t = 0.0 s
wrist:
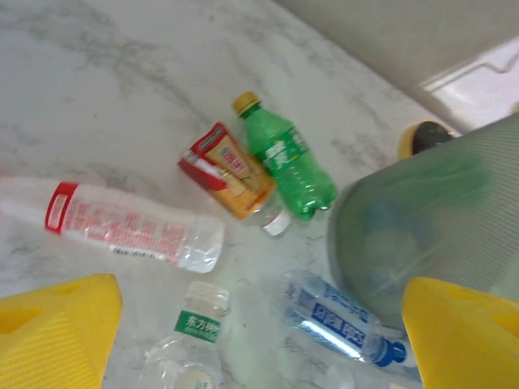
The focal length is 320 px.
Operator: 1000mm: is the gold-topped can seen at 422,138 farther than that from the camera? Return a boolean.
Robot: False
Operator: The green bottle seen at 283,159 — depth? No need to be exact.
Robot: About 345mm.
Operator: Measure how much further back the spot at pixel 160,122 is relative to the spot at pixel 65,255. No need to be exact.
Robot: About 66mm.
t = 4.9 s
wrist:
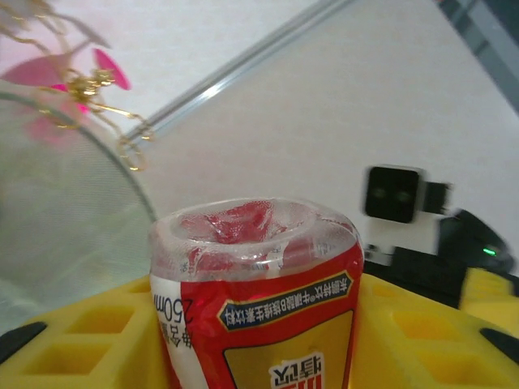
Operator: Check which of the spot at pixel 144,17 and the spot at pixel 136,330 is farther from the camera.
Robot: The spot at pixel 144,17.
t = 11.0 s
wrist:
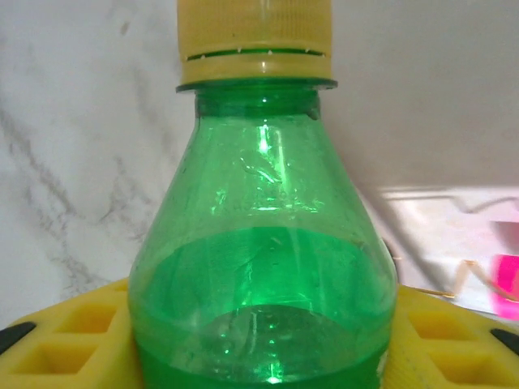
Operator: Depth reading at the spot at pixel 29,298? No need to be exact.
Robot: About 217mm.
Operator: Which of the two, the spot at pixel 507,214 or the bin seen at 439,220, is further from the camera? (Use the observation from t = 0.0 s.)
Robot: The bin seen at 439,220.
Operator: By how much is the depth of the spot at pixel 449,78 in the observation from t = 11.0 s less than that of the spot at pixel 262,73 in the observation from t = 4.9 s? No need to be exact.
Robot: 504mm.
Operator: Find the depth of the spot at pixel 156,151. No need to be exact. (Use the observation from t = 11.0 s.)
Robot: About 279mm.
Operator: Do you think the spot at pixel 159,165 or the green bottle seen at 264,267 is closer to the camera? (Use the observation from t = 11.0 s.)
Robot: The green bottle seen at 264,267.
